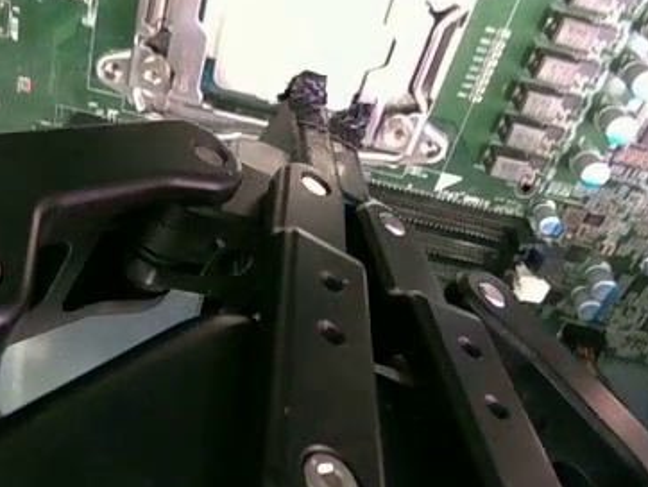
farther from camera (the cpu at (301, 11) vs the spot at (133, 163)):
The cpu at (301, 11)
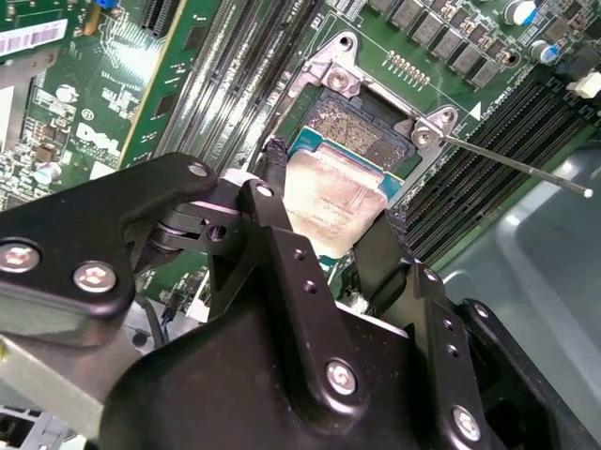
farther from camera (the spot at (567, 197) vs the cpu at (333, 202)):
The spot at (567, 197)
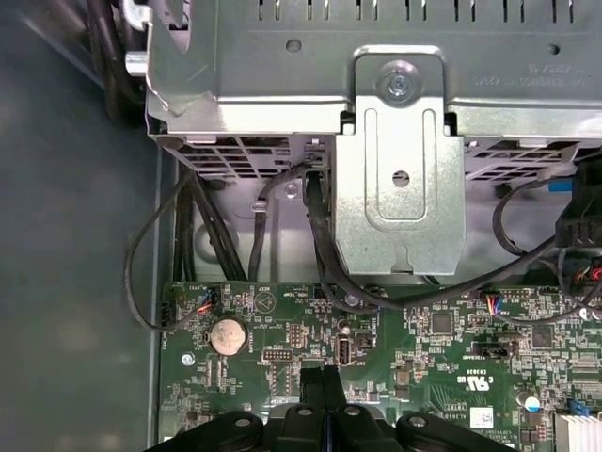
farther from camera (the spot at (150, 164) vs the metal drive cage at (400, 141)):
The spot at (150, 164)
